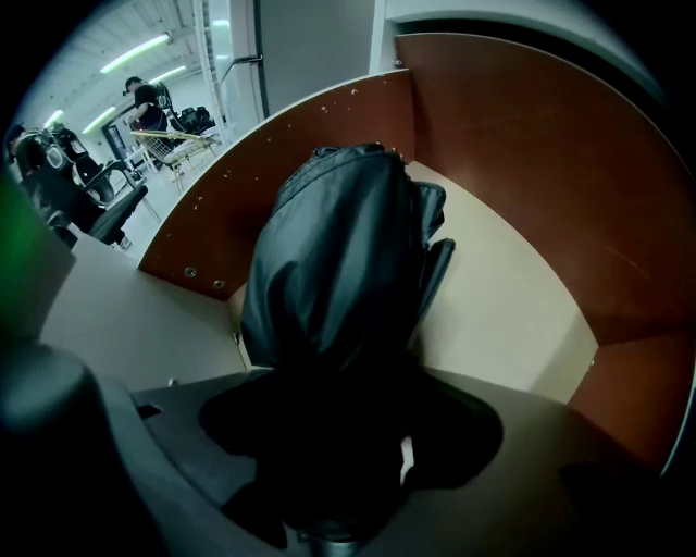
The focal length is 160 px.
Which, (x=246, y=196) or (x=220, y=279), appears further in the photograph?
(x=220, y=279)

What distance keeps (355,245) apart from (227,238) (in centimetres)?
10.3

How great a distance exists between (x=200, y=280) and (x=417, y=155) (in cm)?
24.4

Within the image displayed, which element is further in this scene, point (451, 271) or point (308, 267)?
point (451, 271)

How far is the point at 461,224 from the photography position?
114 millimetres

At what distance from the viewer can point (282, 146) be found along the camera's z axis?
84 millimetres

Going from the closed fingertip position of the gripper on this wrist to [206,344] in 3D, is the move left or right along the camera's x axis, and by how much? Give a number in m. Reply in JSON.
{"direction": "left", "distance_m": 0.108}

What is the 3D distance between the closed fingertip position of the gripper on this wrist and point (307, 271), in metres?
0.065

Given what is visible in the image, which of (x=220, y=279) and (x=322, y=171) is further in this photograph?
(x=220, y=279)

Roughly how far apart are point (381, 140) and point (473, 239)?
11.2cm

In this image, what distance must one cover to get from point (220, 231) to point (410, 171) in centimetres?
18.2

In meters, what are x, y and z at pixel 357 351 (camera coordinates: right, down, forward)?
(0.006, 0.040, 0.088)

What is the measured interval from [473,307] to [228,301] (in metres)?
0.221

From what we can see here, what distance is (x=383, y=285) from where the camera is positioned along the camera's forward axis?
82 mm

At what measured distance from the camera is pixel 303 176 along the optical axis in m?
0.080

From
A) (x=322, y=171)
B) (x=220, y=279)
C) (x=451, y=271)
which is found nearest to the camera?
(x=322, y=171)

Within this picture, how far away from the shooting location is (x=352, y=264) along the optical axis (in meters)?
0.080

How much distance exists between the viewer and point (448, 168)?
123 millimetres

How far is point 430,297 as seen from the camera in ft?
0.311

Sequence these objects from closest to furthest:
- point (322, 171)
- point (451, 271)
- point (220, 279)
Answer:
point (322, 171), point (451, 271), point (220, 279)

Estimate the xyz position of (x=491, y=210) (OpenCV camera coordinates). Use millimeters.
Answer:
(127, -63, 110)

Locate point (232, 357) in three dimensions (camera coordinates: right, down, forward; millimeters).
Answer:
(-101, 67, 121)

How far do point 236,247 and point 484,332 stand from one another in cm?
19.7

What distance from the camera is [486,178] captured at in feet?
0.321

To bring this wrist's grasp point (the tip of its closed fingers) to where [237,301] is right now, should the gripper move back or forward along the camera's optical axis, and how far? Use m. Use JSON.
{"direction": "forward", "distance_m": 0.044}

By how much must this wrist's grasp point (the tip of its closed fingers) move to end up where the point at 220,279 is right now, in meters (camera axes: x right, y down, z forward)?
(-0.111, -0.056, 0.025)

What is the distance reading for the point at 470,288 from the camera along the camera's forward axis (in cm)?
9.9
